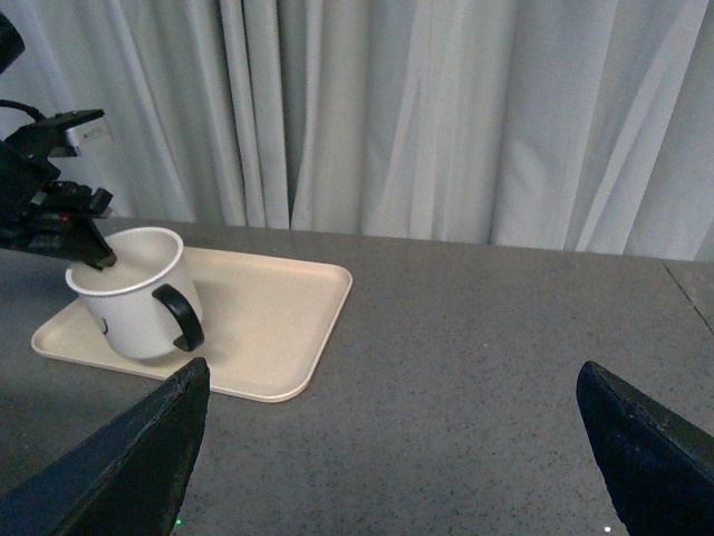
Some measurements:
Q: sideways offset the mug vs gripper
Report lengths in cm.
A: Something like 19 centimeters to the left.
Q: Distance of the mug from the lens? Report lengths in cm.
A: It's roughly 38 centimeters from the lens.
